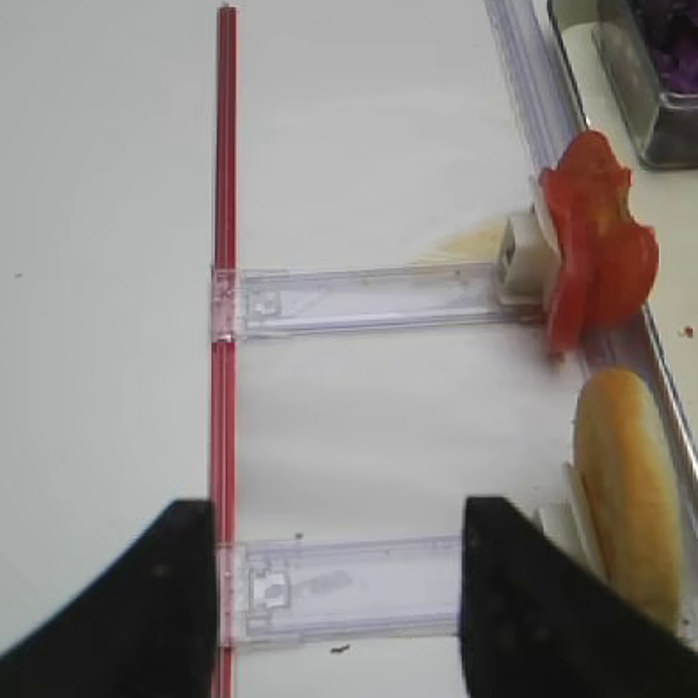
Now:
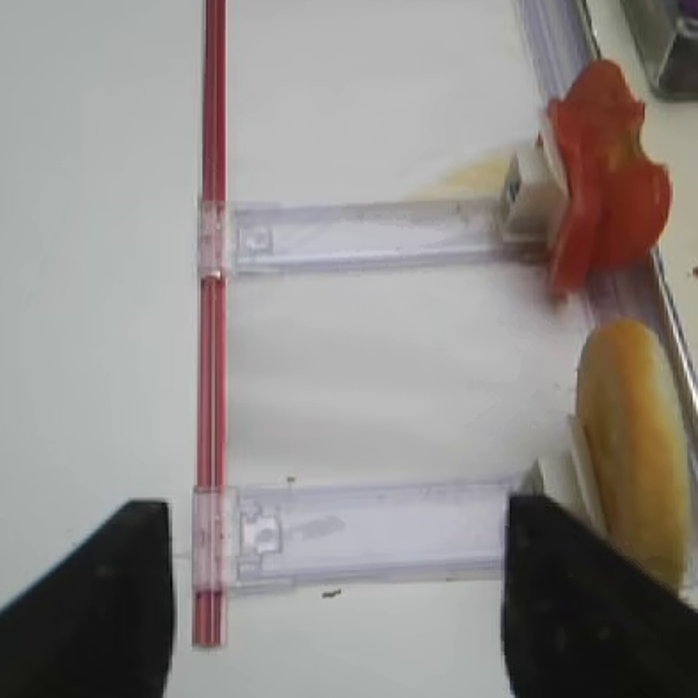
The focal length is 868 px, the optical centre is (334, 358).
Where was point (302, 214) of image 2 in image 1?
[308, 280]
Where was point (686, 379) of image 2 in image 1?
[680, 432]
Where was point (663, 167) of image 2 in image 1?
[649, 229]
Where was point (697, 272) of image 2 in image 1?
[688, 331]
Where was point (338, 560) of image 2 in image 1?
[345, 614]
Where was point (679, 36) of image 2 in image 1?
[662, 109]
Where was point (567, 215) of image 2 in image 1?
[560, 276]
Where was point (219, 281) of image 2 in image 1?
[229, 344]
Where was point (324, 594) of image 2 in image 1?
[332, 649]
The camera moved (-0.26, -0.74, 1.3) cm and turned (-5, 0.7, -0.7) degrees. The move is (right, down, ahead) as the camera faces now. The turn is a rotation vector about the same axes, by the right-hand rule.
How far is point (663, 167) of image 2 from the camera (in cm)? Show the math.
Same point in image 1: (649, 229)
Lens distortion: small
Corrected for the turn = (649, 229) rotated by (5, -0.7, 0.7) degrees = (644, 155)
Shift in x = 644 - 663 = -19 px
Pixels from centre = 644 - 334 = 310 px
Depth = (focal length · move right - pixels from centre · move ahead) / shift = (868 · (-0.26) - 310 · 1.3) / (-19) = (-225.68 - 403) / (-19) = -628.68 / (-19) = 33.1 cm
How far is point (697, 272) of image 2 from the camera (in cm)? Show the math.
Same point in image 1: (688, 331)
Lens distortion: small
Corrected for the turn = (688, 331) rotated by (5, -0.7, 0.7) degrees = (679, 259)
Shift in x = 679 - 697 = -18 px
Pixels from centre = 679 - 334 = 345 px
Depth = (focal length · move right - pixels from centre · move ahead) / shift = (868 · (-0.26) - 345 · 1.3) / (-18) = (-225.68 - 448.5) / (-18) = -674.18 / (-18) = 37.5 cm
